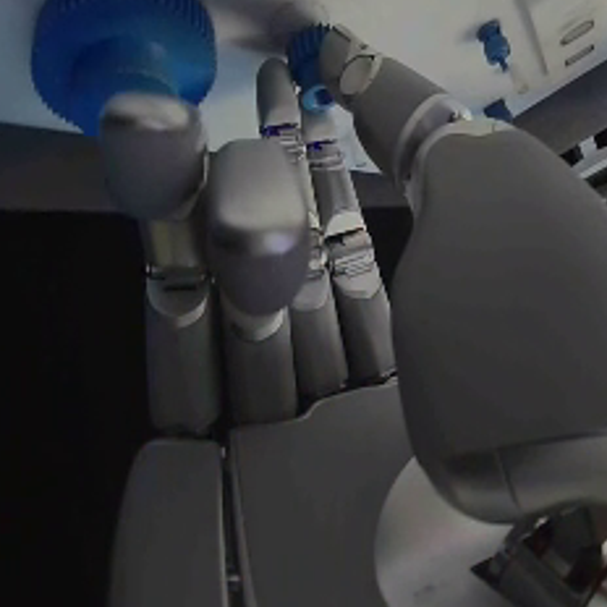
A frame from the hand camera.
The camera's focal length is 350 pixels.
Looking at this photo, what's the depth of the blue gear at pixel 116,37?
0.082 meters
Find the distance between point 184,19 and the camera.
0.086 meters
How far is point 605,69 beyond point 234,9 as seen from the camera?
0.104 meters
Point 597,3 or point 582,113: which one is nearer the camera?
point 597,3
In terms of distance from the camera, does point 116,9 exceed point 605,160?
no
